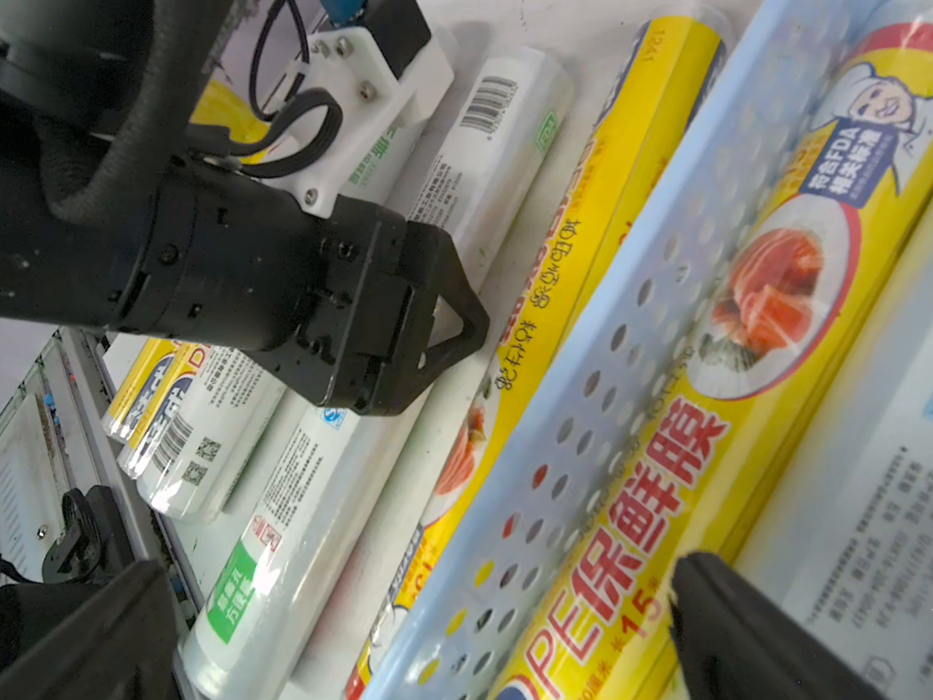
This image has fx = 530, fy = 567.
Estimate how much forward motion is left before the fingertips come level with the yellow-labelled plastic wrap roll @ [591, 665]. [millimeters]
27 mm

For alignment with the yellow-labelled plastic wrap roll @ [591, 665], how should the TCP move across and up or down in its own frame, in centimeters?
right: 4.9 cm, down: 7.0 cm

